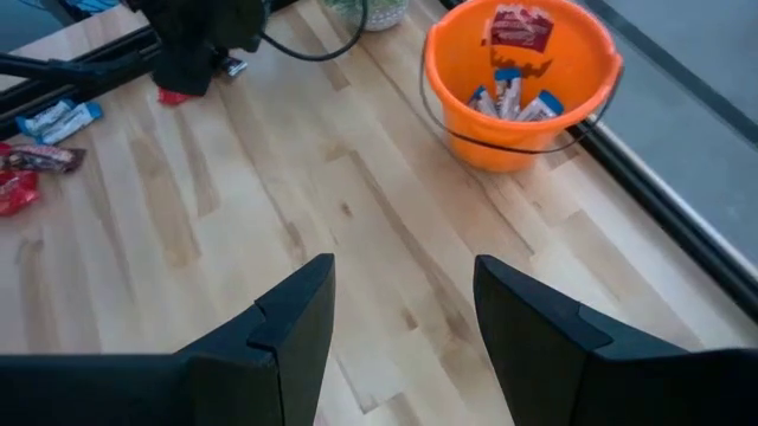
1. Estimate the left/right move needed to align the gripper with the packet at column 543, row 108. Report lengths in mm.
Right 169 millimetres
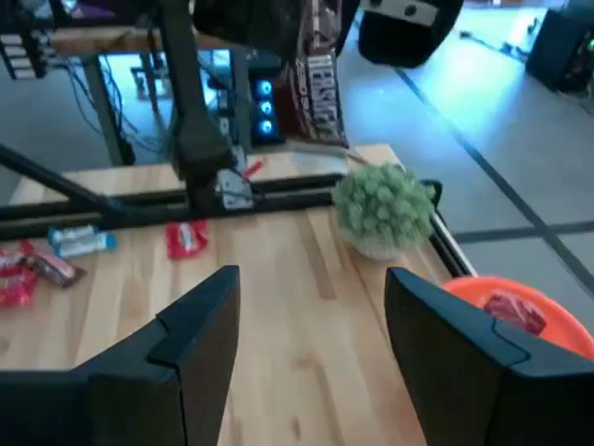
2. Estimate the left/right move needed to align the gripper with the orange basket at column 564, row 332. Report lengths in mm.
Right 272 millimetres
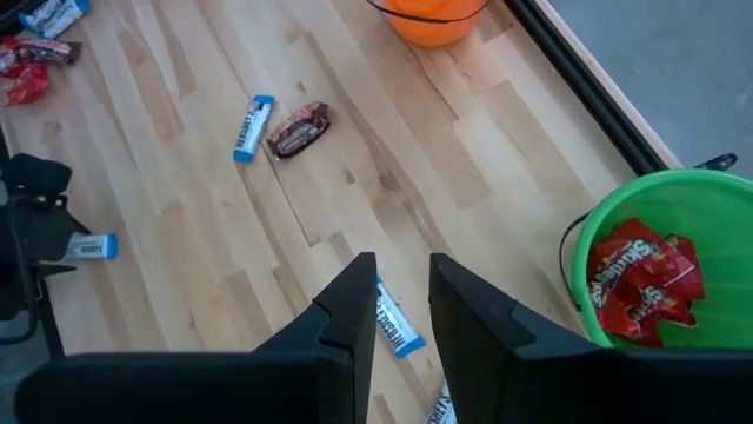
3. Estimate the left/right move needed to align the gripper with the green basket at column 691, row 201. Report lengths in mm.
Right 251 millimetres
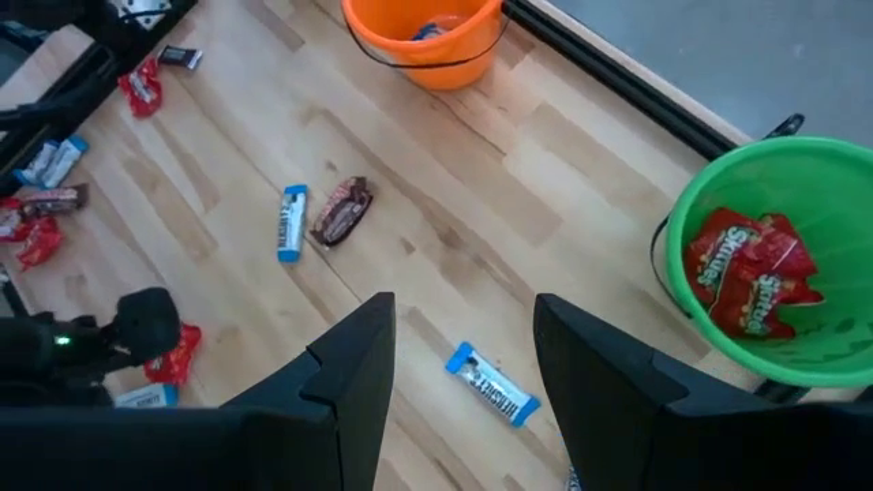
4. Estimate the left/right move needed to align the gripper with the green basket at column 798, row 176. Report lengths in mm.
Right 265 millimetres
